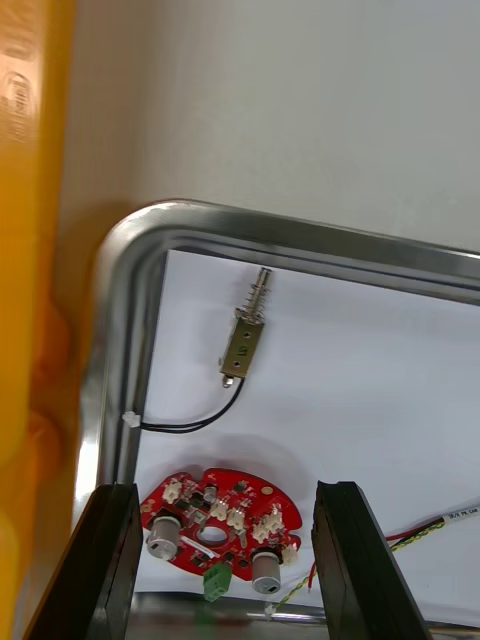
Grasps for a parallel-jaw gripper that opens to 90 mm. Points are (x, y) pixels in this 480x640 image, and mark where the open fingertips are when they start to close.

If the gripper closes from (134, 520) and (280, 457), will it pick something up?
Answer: Yes

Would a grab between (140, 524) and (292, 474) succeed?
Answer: Yes

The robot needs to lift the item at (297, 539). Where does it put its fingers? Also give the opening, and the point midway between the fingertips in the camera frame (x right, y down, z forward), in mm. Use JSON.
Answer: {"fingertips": [[146, 538], [285, 467]], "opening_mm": 90, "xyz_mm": [-9, 108, 219]}

